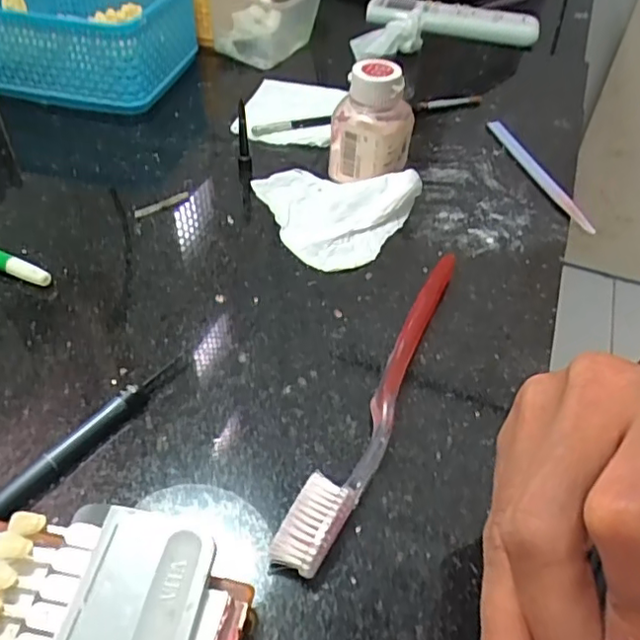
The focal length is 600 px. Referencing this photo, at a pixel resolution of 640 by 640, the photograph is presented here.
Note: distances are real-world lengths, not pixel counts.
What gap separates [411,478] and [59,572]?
0.131 metres

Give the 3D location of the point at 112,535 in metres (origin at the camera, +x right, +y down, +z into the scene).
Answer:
(-0.067, 0.069, 0.192)

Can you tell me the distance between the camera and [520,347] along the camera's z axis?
0.295 m

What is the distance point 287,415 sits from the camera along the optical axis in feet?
0.853

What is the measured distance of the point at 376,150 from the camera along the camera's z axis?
13.90 inches

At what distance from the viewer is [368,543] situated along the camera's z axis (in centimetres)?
22.2

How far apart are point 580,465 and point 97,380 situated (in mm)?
202

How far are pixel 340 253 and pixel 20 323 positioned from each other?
6.62 inches

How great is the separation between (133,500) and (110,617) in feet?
0.187

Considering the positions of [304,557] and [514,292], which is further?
[514,292]

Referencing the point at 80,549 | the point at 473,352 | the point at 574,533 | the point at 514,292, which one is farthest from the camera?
the point at 514,292

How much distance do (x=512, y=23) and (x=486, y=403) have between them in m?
0.500

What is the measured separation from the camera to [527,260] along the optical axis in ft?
1.125

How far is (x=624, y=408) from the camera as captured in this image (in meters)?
0.150

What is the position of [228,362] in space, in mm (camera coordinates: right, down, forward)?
(-43, 20, 279)

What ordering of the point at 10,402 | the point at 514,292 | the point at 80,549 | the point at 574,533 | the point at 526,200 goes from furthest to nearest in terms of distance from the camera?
1. the point at 526,200
2. the point at 514,292
3. the point at 10,402
4. the point at 80,549
5. the point at 574,533

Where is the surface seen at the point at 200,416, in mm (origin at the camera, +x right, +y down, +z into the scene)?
(-52, 41, 257)

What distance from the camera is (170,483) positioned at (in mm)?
234

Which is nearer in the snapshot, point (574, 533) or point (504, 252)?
point (574, 533)

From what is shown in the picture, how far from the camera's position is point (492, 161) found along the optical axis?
41.6 centimetres

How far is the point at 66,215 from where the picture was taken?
0.346 metres

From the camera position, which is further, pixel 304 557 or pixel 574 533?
pixel 304 557

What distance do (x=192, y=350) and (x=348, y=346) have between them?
7.4 cm
